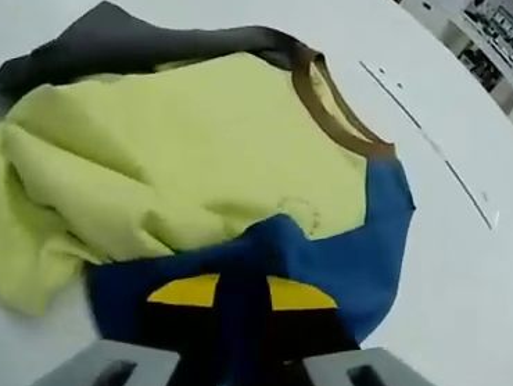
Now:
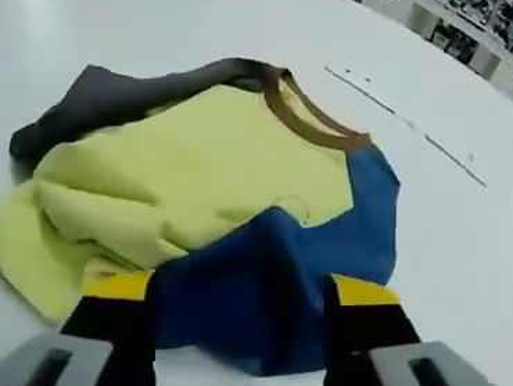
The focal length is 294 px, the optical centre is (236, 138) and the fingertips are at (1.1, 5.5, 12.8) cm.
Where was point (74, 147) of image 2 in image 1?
[58, 92]
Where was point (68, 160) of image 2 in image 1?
[49, 106]
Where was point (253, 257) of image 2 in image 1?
[246, 269]
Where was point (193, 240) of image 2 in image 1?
[181, 239]
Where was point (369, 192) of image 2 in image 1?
[383, 212]
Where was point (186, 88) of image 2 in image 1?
[208, 48]
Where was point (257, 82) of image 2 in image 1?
[286, 59]
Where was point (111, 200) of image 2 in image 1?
[91, 166]
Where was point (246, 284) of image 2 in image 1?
[235, 300]
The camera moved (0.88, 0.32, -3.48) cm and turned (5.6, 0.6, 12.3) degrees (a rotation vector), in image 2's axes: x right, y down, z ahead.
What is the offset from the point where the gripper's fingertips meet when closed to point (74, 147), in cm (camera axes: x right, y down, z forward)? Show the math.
In image 1: (58, 92)
Lens distortion: too large to triangulate
Depth by eye ≈ 14.6 cm
Right of the camera ≈ -9.0 cm
Down from the camera ≈ 0.5 cm
From the fingertips = (right, down, depth) − fingertips = (-9.0, 0.5, 14.6) − (1.1, 5.5, 12.8) = (-10.1, -5.0, 1.8) cm
Between the fingers? no
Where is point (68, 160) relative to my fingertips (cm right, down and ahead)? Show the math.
In image 1: (49, 106)
Lens distortion: too large to triangulate
Depth by eye ≈ 14.6 cm
Right of the camera ≈ -9.4 cm
Down from the camera ≈ 1.2 cm
From the fingertips = (right, down, depth) − fingertips = (-9.4, 1.2, 14.6) − (1.1, 5.5, 12.8) = (-10.5, -4.3, 1.8) cm
Between the fingers? no
